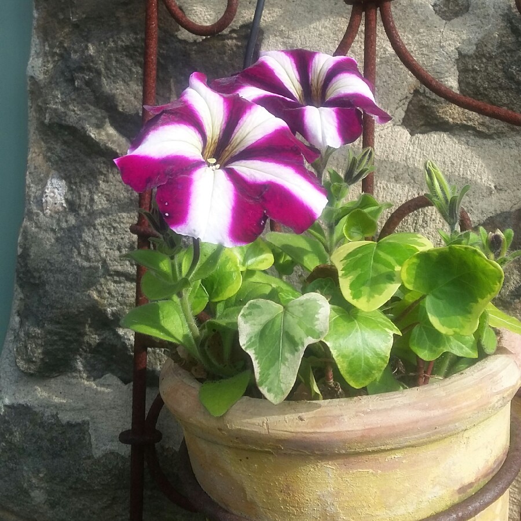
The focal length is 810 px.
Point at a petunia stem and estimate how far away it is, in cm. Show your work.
Location: (189, 316)
Edge pixels: (182, 291), (198, 344)
Apparent size = √((198 − 182)² + (344 − 291)²) = 55 px
Physical size ≈ 2.7 cm
Depth = focal length × physical size / apparent size = 810 × 2.7 / 55 = 39.8 cm
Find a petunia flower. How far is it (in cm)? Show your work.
Location: (223, 168)
Edge pixels: (139, 137), (325, 203)
Apparent size = √((325 − 139)² + (203 − 137)²) = 197 px
Physical size ≈ 8.4 cm
Depth = focal length × physical size / apparent size = 810 × 8.4 / 197 = 34.5 cm
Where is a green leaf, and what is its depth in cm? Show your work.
Location: (281, 339)
Edge pixels: (259, 388), (303, 295)
Apparent size = √((303 − 259)² + (388 − 295)²) = 103 px
Physical size ≈ 4.6 cm
Depth = focal length × physical size / apparent size = 810 × 4.6 / 103 = 36.2 cm
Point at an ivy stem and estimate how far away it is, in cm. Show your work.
Location: (327, 364)
Edge pixels: (326, 344), (329, 383)
Apparent size = √((329 − 326)² + (383 − 344)²) = 39 px
Physical size ≈ 2.0 cm
Depth = focal length × physical size / apparent size = 810 × 2.0 / 39 = 41.5 cm
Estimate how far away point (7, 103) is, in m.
0.577
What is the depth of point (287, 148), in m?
0.362
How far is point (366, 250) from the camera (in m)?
0.398
